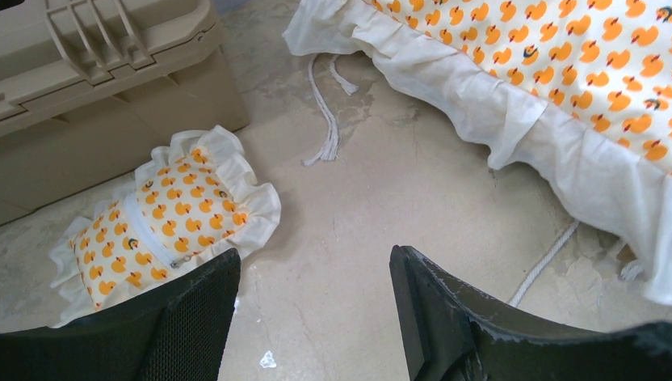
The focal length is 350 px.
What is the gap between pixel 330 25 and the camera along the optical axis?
42.6 cm

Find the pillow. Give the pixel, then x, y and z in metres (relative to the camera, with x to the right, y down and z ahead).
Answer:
(170, 216), at (-0.176, 0.027, 0.369)

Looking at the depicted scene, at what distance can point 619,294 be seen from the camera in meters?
0.354

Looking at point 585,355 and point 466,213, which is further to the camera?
point 466,213

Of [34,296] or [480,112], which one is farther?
[34,296]

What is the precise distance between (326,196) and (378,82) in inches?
7.36

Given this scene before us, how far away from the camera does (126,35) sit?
0.298 m

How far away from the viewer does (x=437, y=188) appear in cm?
42.1

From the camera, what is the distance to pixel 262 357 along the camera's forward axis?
0.363 meters

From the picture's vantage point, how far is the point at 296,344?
14.37 inches

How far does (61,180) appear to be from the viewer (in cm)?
42.2

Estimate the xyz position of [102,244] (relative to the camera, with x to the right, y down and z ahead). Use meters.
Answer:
(-0.248, 0.058, 0.368)

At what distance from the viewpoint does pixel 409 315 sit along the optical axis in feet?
0.381

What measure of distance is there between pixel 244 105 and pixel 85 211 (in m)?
0.250

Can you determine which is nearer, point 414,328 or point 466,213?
point 414,328

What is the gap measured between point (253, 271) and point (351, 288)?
0.379 ft

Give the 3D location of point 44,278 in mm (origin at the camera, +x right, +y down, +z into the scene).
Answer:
(-356, 107, 421)

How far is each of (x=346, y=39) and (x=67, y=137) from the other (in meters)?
0.334
